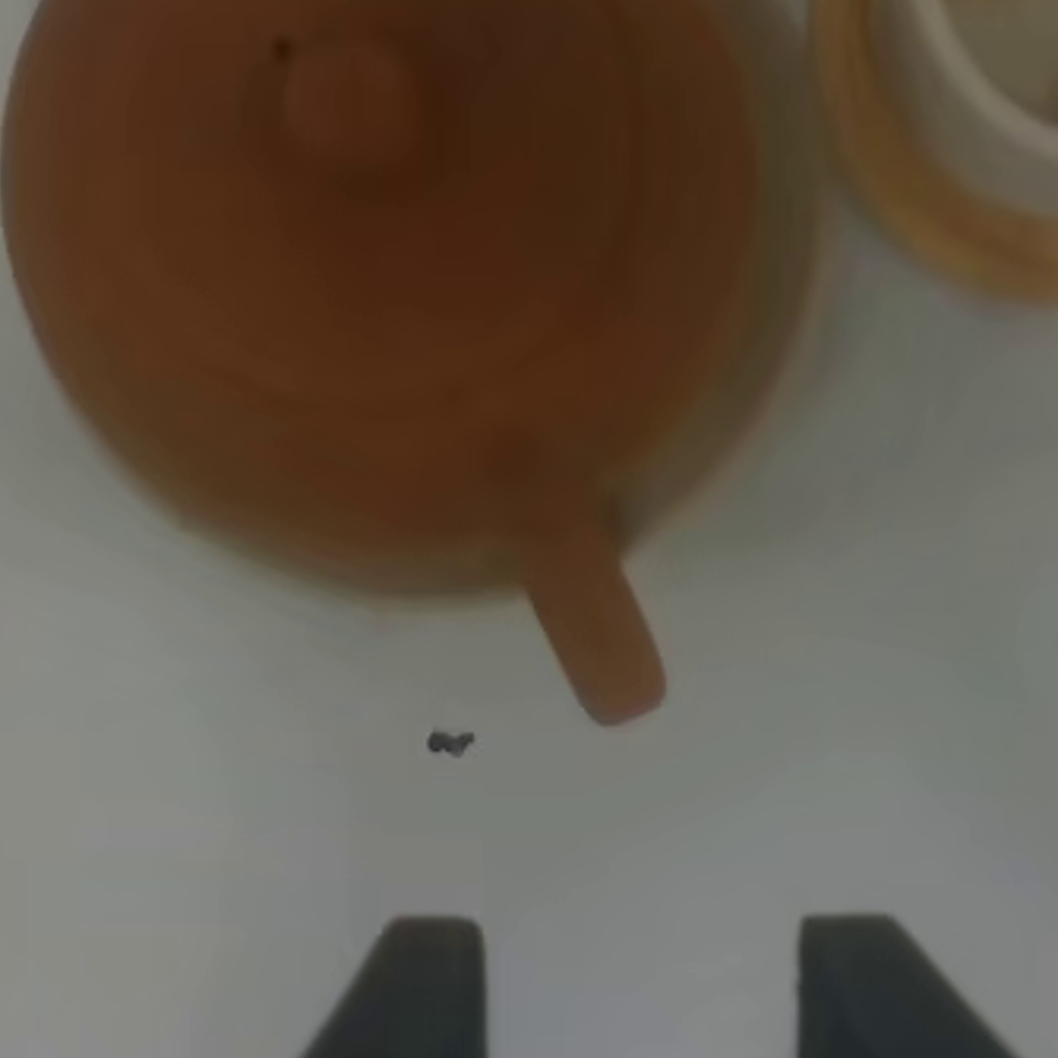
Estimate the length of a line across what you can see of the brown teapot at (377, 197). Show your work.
True size ≈ 10.4 cm
Edge pixels: (16, 66), (784, 346)
Size in pixels = √((784 − 16)² + (346 − 66)²) = 817 px
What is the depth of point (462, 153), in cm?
19.6
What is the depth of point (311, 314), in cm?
20.0
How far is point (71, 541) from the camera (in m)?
0.268
